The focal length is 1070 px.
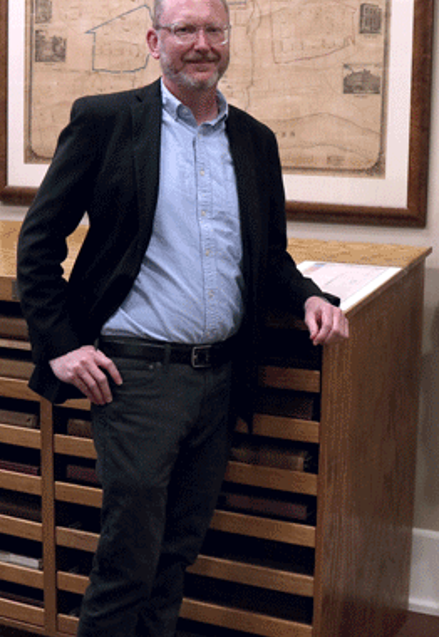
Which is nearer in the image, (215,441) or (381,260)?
(215,441)

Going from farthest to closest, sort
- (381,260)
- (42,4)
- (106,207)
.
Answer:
(42,4) > (381,260) > (106,207)

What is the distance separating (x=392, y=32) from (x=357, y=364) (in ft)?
3.28

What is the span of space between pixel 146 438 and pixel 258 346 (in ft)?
1.08

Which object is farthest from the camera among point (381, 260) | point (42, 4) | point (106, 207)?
point (42, 4)

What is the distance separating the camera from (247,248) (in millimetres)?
2270

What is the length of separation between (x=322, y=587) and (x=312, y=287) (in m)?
0.68

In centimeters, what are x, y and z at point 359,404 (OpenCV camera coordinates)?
(33, 20, 253)

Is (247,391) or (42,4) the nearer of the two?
(247,391)

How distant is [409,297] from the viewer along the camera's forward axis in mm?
2814

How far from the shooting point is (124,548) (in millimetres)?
2222

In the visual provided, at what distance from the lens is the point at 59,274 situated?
7.30ft

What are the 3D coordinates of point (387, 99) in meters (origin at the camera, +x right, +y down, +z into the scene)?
(0.47, -0.61, 2.94)

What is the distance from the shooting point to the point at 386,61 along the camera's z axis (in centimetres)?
292

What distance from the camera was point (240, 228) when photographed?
227 cm

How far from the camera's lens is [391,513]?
2879mm

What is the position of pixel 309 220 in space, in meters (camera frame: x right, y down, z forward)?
(0.26, -0.29, 3.12)

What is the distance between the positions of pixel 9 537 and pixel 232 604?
26.3 inches

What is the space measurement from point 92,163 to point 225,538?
975 millimetres

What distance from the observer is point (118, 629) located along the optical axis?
225 centimetres

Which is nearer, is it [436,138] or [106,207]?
[106,207]

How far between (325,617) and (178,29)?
1346 mm

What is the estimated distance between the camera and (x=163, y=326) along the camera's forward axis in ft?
7.26
